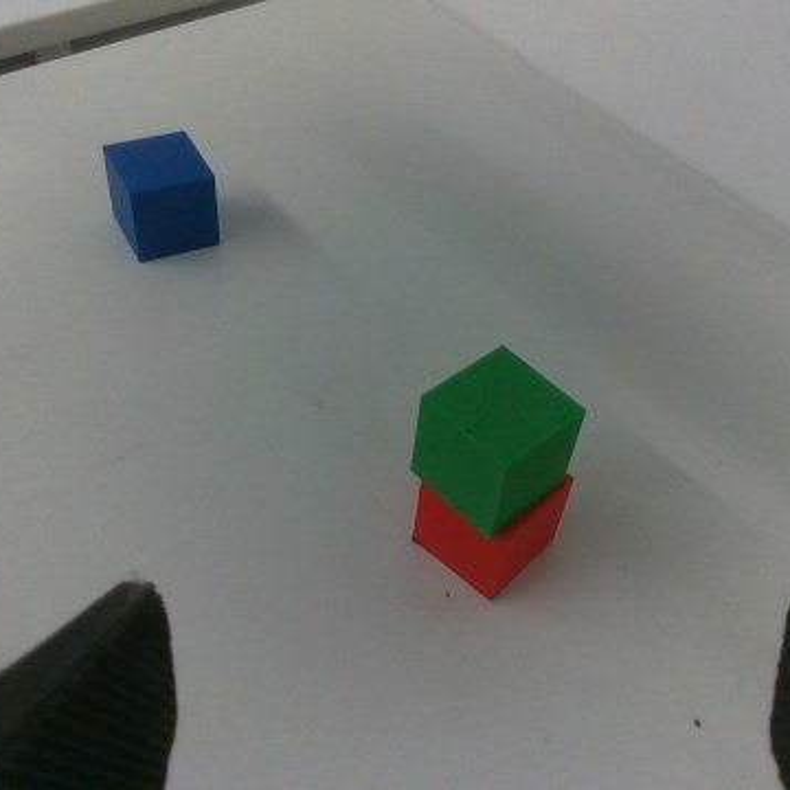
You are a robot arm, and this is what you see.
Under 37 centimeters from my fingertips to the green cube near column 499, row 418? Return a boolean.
true
